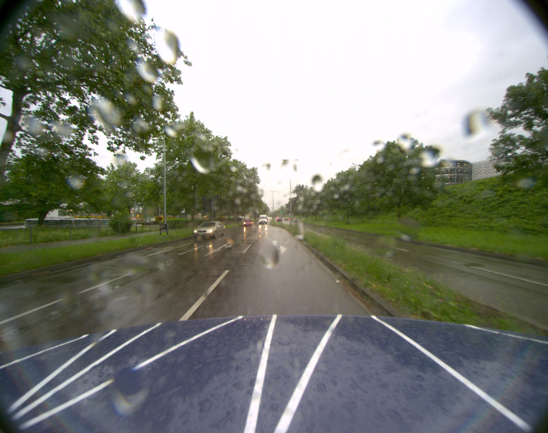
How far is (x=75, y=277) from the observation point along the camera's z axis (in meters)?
5.97

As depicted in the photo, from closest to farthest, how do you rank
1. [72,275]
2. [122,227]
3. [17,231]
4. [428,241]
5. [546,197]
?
[72,275] → [428,241] → [17,231] → [546,197] → [122,227]

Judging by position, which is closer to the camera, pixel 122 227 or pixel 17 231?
pixel 17 231

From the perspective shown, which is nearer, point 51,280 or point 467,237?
point 51,280

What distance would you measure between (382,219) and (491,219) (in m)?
13.3

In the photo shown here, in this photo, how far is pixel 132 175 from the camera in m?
38.2

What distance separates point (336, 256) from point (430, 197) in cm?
1670

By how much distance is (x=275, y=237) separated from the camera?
53.8 ft

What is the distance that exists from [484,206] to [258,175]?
39.2 metres

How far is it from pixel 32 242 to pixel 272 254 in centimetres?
1745

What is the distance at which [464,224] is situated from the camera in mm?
16528

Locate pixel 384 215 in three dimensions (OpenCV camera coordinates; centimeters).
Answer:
(1913, -53, 3349)

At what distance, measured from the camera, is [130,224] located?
2241cm

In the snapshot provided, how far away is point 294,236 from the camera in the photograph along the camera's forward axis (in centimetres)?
1601

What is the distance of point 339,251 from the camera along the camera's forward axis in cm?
682

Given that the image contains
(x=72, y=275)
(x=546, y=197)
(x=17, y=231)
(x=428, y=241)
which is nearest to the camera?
(x=72, y=275)

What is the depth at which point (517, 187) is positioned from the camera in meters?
9.50

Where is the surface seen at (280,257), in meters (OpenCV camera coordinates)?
(0.24, 1.64, 8.16)

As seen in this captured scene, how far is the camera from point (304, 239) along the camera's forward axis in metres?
11.3

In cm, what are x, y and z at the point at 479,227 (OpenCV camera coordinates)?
(1621, 67, 1523)

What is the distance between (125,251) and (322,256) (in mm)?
9769

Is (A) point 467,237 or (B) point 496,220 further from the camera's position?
(B) point 496,220

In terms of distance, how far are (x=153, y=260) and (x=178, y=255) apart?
112 cm
